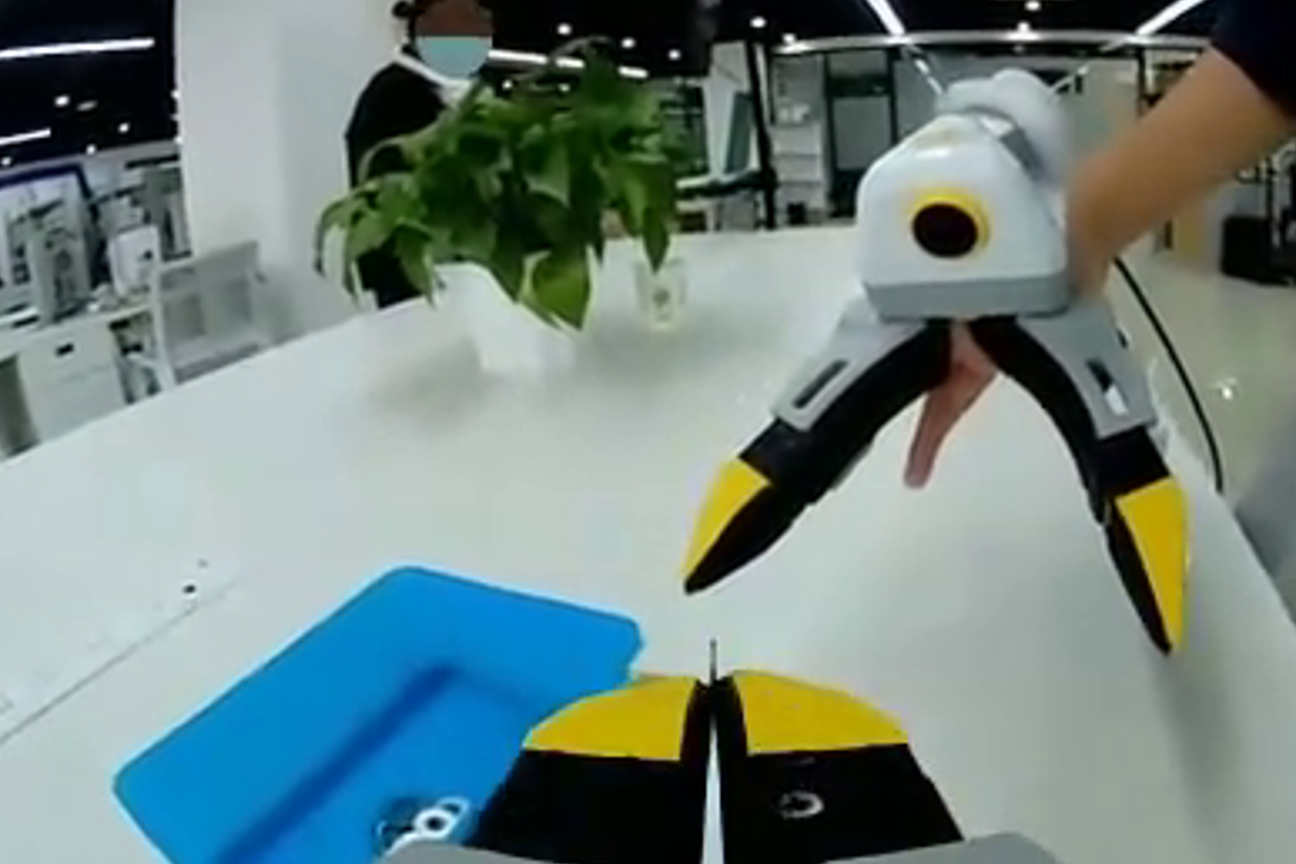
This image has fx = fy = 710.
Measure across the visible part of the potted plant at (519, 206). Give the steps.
True span ≈ 32.0 cm
Endpoints: (418, 290), (656, 93)
Span in the image = √((656 − 418)² + (290 − 93)²) = 309 px
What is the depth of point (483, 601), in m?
0.26
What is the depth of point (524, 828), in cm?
6.3
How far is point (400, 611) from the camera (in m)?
0.27
